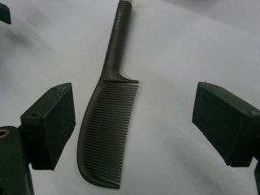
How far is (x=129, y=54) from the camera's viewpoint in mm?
210

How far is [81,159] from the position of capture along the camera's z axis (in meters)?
0.171

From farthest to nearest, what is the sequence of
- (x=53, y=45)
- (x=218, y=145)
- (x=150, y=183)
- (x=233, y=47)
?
(x=53, y=45) > (x=233, y=47) > (x=150, y=183) > (x=218, y=145)

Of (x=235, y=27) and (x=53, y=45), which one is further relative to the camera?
(x=53, y=45)

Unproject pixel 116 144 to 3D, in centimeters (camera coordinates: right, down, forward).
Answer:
(-1.3, 4.5, 17.1)

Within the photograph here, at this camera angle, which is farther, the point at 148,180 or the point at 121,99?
the point at 121,99

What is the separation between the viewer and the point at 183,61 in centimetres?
18.4

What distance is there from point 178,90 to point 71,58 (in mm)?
148

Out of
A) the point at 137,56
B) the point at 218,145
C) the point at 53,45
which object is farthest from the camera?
the point at 53,45

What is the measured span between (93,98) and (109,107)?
0.022 m

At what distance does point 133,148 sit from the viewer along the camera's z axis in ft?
0.545

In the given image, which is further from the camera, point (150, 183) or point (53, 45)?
point (53, 45)

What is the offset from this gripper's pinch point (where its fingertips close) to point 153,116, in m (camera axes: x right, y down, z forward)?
(0.019, 0.012, 0.059)

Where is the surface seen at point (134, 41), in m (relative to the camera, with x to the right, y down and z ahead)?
(0.005, -0.069, 0.215)

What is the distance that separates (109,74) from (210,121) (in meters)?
0.123

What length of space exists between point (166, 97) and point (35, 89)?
0.179 metres

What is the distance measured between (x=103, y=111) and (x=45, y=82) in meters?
0.109

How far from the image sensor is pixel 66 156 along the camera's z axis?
18.4 cm

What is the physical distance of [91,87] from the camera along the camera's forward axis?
8.19 inches

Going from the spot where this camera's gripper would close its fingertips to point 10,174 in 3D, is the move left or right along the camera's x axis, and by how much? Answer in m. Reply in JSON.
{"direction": "left", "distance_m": 0.038}

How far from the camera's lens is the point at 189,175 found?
144 millimetres

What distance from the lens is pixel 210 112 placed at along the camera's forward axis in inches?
3.59

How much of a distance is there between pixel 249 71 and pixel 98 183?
0.170m

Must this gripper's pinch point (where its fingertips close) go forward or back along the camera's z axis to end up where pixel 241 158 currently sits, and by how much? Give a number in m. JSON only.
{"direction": "back", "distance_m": 0.035}

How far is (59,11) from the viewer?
0.954 ft

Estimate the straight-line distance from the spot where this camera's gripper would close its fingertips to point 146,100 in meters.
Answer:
0.069

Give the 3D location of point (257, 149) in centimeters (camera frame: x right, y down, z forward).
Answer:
(5.1, 2.1, 7.4)
